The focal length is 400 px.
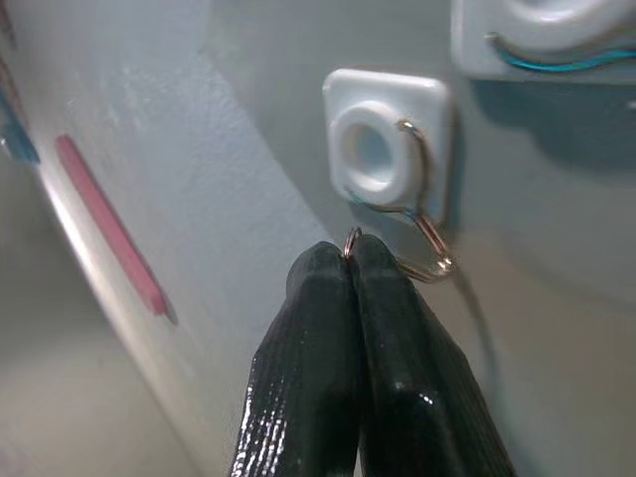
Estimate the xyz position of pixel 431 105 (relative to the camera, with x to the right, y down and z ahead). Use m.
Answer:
(0.026, -0.030, 0.090)

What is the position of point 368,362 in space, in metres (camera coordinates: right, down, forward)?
(0.008, 0.020, 0.064)

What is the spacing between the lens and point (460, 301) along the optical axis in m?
0.11

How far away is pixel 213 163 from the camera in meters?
0.22

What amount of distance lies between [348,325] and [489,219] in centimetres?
4.9

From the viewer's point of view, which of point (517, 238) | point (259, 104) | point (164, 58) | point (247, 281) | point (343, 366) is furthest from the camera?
point (247, 281)

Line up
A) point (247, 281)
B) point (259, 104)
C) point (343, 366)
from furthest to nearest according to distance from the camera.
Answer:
point (247, 281)
point (259, 104)
point (343, 366)

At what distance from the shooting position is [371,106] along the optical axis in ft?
0.33

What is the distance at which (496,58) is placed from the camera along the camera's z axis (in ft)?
0.24

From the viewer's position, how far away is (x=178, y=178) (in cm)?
27.0

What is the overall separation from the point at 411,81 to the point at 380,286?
50mm

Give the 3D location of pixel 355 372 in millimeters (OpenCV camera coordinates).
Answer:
(6, 20, 60)

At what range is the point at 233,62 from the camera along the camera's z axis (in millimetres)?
164

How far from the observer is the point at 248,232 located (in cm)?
21.6

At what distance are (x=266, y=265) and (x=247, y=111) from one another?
0.08m

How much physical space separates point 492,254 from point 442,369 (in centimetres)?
4.6

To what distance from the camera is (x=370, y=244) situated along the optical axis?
8.7 centimetres

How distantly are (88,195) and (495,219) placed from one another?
0.55 meters

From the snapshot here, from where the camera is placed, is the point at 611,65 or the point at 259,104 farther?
the point at 259,104

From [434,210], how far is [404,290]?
0.04 m

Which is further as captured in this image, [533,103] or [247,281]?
[247,281]

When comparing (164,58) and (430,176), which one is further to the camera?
(164,58)

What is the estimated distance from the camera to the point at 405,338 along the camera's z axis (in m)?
0.06
